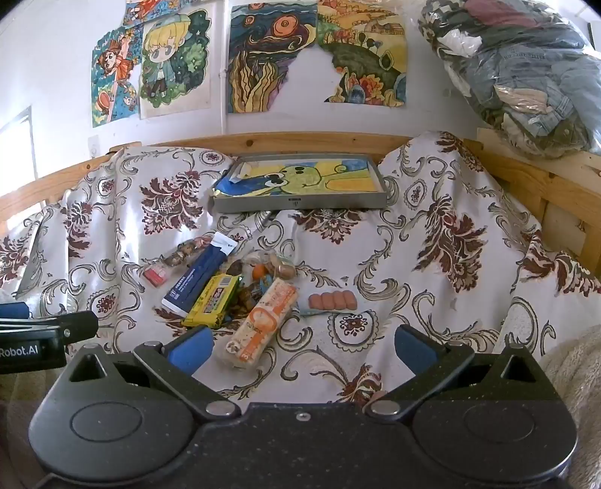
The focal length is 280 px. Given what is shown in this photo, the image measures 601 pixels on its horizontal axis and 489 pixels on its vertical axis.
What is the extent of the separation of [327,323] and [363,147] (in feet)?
1.769

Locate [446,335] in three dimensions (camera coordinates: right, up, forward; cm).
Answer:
(16.0, -8.5, 27.9)

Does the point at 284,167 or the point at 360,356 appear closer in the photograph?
the point at 360,356

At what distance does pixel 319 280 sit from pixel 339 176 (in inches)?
13.37

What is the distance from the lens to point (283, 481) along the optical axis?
0.036m

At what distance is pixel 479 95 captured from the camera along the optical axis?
1.446ft

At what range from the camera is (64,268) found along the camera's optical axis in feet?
1.038

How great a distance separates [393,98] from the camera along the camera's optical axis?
2.237 feet

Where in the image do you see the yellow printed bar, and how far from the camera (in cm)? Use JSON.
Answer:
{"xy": [212, 301], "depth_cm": 36.0}

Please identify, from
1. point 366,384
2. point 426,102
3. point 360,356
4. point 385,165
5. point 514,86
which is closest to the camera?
point 366,384

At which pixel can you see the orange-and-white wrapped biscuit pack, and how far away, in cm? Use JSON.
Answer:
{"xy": [261, 323], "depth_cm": 30.1}

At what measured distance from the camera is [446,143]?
52.1cm

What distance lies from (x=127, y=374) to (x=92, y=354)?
0.014 metres

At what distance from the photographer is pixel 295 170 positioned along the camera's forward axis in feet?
2.295

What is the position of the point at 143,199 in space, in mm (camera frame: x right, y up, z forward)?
(-327, 122, 498)

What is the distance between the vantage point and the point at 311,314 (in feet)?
1.136

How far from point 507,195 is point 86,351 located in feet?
2.151

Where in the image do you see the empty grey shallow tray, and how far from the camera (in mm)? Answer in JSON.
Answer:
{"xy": [301, 202], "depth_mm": 531}

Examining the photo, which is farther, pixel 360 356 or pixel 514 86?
pixel 514 86

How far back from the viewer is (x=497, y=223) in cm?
34.8
